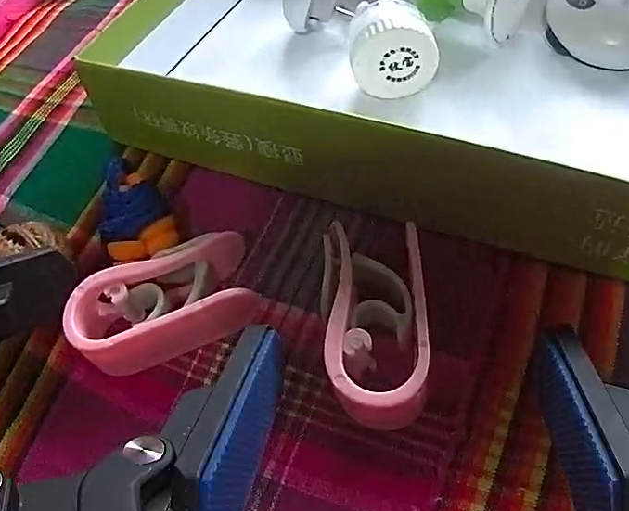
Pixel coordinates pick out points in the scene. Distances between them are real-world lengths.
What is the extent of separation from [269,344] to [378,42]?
0.094 meters

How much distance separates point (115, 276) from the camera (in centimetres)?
13.4

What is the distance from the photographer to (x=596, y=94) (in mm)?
162

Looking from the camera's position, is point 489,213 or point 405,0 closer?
point 489,213

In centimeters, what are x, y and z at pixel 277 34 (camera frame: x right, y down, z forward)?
(-1.5, -8.2, 20.3)

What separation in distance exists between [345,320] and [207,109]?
0.067 metres

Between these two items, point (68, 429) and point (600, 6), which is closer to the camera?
point (68, 429)

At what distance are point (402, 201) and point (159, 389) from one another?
0.252 feet

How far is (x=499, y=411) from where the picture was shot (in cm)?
11.8

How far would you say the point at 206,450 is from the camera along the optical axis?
0.273 ft

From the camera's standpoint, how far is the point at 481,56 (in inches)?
7.08

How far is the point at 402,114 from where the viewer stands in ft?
0.559

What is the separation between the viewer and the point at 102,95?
6.46 inches

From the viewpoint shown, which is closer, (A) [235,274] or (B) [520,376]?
(B) [520,376]

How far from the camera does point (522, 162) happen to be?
110 mm

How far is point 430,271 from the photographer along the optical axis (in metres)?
0.140

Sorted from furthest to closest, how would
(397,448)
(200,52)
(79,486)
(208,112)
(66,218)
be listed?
(200,52) → (66,218) → (208,112) → (397,448) → (79,486)

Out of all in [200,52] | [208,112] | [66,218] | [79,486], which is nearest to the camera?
[79,486]

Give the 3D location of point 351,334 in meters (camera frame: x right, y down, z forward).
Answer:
(0.007, 0.016, 0.118)

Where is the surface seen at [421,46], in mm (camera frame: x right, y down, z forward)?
(31, -61, 157)

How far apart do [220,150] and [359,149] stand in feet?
0.155

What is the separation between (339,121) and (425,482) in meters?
0.081

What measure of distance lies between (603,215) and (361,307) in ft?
0.188
